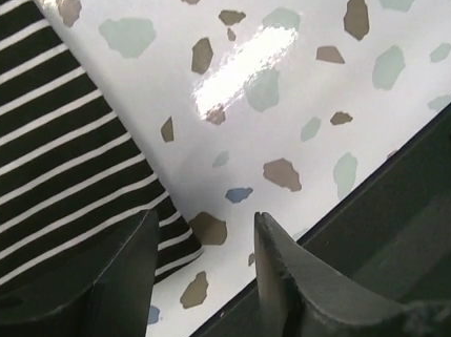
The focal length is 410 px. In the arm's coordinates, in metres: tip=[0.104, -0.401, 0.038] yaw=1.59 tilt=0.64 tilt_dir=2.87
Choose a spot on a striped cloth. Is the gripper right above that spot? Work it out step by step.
Striped cloth: at (14, 169)
Where the gripper would land: (193, 195)
Error right in the image ≈ -0.069 m
Error up in the image ≈ 0.015 m
Image right, in the arm's axes = (cos(yaw), sin(yaw)) = (cos(1.59), sin(1.59)) = (-0.019, 1.000)
Image up, in the arm's axes = (-sin(yaw), cos(yaw)) = (-1.000, -0.019)
Move = error right × image right + error up × image up = -0.069 × (-0.019, 1.000) + 0.015 × (-1.000, -0.019) = (-0.014, -0.069) m
New position = tip + move = (0.104, -0.401) + (-0.014, -0.069) = (0.090, -0.470) m
Distance to move = √((-0.014)² + (-0.069)²) = 0.070 m
Lined up (within 0.02 m)? 0.070 ≥ 0.02, so no
